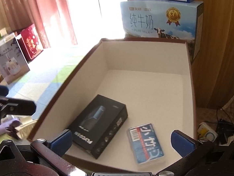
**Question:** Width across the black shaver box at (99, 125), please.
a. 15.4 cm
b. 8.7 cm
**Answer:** b

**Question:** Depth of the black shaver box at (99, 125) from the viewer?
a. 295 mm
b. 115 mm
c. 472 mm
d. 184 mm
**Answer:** a

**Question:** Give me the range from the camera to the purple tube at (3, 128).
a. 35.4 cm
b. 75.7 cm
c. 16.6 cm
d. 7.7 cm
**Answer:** a

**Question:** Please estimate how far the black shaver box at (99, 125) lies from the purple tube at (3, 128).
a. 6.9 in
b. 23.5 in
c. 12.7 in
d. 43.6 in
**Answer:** c

